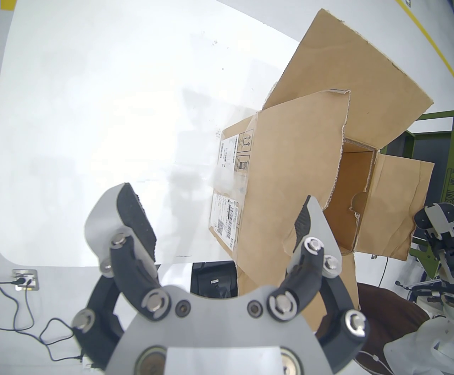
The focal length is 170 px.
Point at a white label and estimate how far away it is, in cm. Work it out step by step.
Position in the image: (227, 151)
Endpoints: (225, 167), (230, 137)
Size in the image = sqrt((230 - 225)^2 + (167 - 137)^2) = 30 px
Actual size ≈ 6.0 cm
Depth = focal length * actual size / size in the image = 170 * 6.0 / 30 = 34.0 cm
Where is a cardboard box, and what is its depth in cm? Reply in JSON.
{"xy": [341, 101], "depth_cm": 13.4}
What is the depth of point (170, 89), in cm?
34.0
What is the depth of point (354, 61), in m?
0.19
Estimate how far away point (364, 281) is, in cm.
187.9
